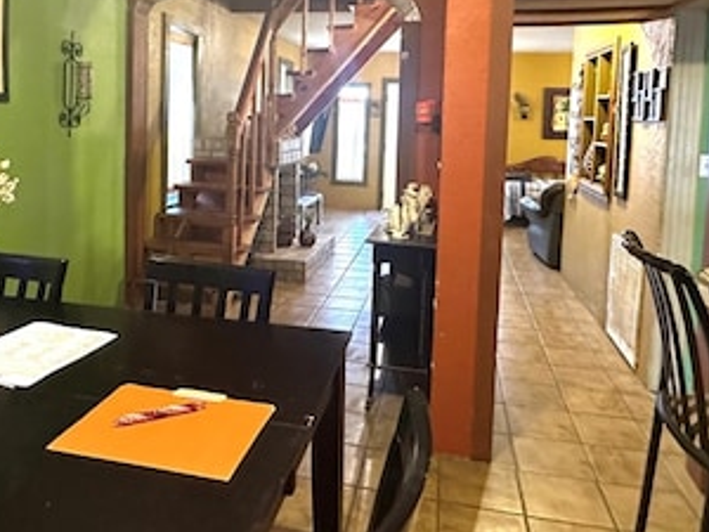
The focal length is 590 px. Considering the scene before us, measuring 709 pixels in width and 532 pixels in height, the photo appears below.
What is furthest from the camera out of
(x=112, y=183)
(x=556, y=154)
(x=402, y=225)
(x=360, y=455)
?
(x=556, y=154)

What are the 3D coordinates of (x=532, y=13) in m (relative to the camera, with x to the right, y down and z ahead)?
(1.05, -1.52, 3.39)

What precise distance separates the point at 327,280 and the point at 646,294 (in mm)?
2762

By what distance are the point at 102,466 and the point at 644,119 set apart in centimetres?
353

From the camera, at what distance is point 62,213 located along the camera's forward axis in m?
3.47

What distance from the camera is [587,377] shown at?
3599mm

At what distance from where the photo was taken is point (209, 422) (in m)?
1.21

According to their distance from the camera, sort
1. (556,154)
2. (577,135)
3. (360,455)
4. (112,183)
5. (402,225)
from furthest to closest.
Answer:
(556,154), (577,135), (112,183), (402,225), (360,455)

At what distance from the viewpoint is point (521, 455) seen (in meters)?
2.78

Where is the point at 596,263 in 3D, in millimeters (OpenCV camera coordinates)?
(1778, -73, 4635)

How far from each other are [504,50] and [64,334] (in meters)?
1.88

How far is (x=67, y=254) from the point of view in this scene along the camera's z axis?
3570 millimetres

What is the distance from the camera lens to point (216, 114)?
6.41 m

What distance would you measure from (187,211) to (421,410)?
163 inches

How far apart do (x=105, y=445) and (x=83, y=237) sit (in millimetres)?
2971

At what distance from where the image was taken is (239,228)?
4.77m

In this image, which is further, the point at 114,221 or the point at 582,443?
the point at 114,221

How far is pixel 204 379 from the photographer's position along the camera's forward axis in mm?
1392

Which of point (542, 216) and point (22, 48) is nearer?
point (22, 48)

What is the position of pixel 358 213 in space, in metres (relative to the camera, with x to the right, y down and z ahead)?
(0.02, -0.91, 9.56)

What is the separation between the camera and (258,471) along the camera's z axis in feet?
3.52

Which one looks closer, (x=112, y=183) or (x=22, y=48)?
(x=22, y=48)

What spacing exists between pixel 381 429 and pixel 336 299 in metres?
2.05
